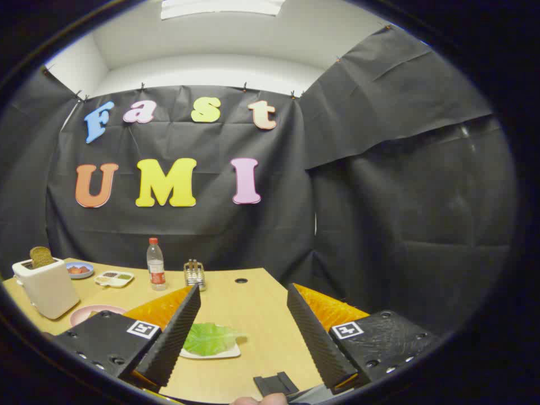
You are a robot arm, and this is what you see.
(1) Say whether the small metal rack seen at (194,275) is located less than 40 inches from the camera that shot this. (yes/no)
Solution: yes
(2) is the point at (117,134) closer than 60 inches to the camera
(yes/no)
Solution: yes
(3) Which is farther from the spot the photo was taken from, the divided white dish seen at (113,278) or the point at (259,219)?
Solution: the point at (259,219)
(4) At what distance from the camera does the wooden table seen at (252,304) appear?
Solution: 19.8 inches
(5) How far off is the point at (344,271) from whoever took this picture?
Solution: 32.0 inches
